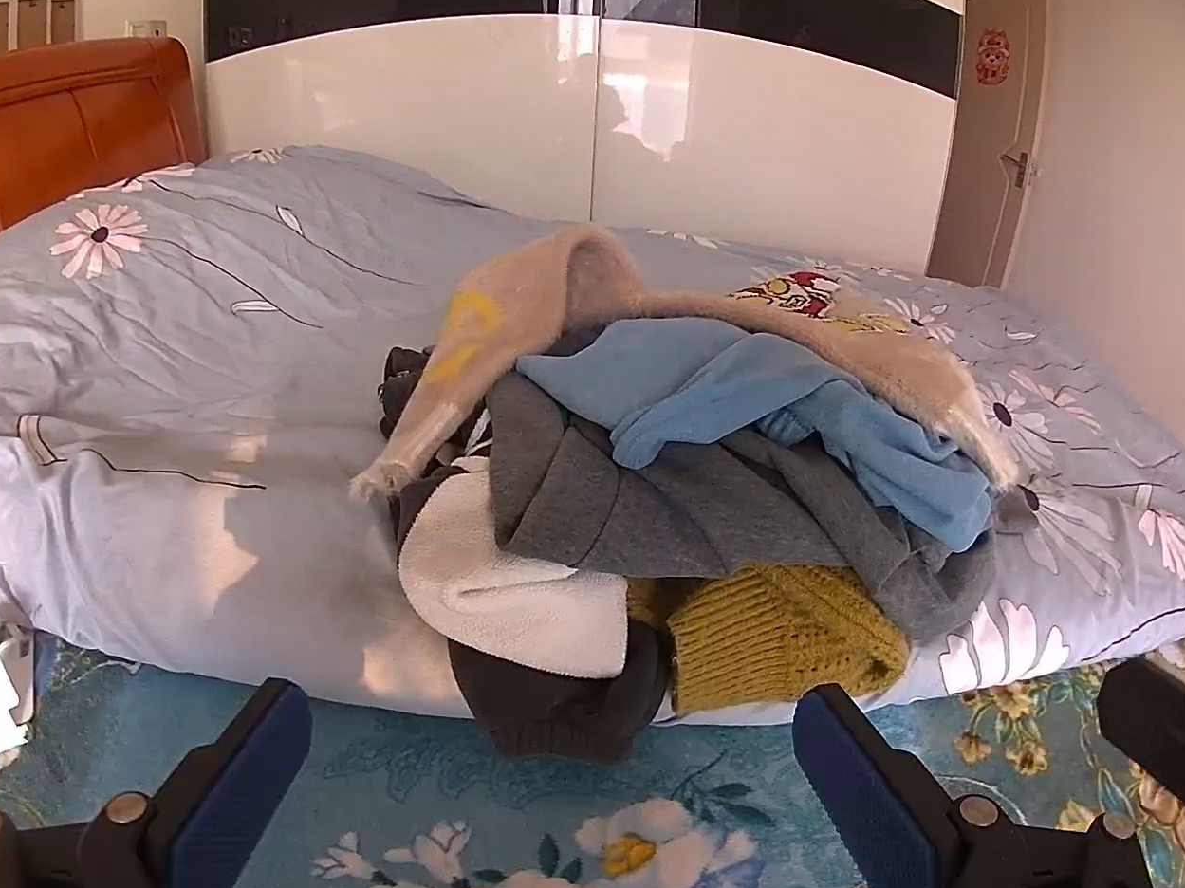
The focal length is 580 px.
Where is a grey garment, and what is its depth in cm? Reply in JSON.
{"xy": [708, 509], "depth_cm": 26.8}
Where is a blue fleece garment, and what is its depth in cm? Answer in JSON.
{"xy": [656, 381], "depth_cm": 27.5}
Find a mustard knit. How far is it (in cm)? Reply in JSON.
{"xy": [771, 630], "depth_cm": 29.0}
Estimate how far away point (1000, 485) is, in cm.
24.9
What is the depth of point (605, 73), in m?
1.127
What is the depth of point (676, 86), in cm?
113.9
